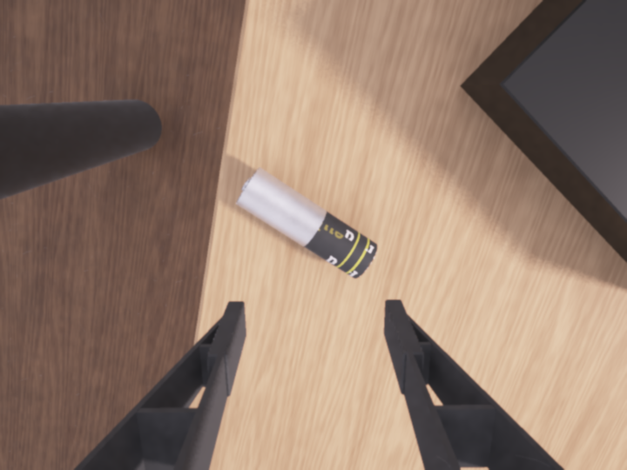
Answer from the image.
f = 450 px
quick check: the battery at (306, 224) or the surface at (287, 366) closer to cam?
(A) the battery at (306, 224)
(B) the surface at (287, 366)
(A)
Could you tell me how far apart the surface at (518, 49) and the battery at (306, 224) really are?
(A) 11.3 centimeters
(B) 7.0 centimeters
(A)
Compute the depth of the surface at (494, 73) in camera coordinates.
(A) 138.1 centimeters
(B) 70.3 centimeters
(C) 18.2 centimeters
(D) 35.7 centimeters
(C)
